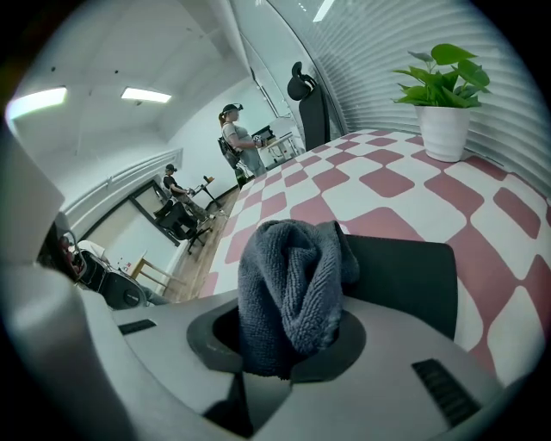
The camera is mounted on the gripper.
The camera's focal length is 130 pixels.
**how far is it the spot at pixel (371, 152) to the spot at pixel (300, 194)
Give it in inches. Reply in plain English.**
About 8.4in apart.

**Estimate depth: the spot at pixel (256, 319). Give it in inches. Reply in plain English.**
That's 2.4in.

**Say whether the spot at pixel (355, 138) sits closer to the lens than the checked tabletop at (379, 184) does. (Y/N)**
N

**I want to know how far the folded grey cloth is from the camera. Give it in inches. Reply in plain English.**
The camera is 2.6in from the folded grey cloth.

